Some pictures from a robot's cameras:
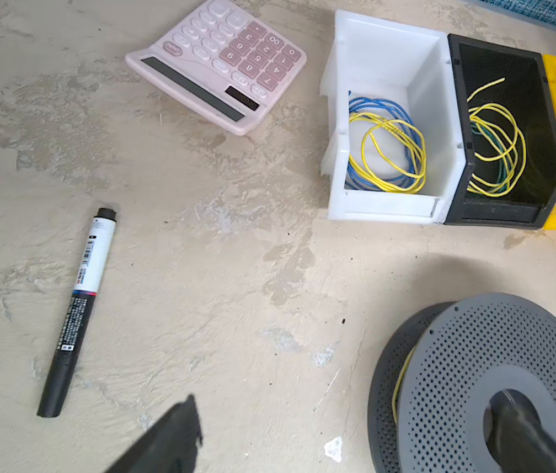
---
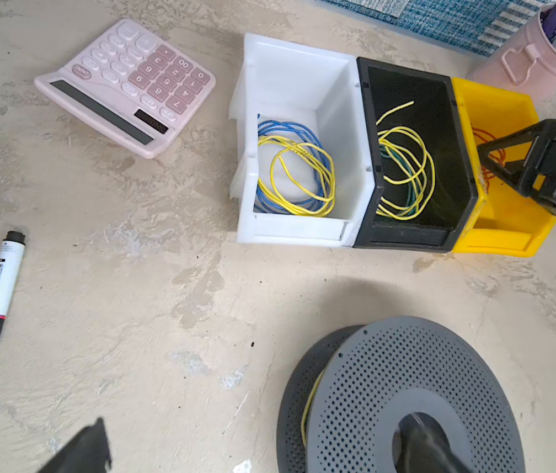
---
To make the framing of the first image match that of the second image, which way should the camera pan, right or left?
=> Right.
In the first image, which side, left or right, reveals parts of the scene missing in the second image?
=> Left.
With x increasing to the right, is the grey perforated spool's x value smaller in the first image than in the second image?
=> No.
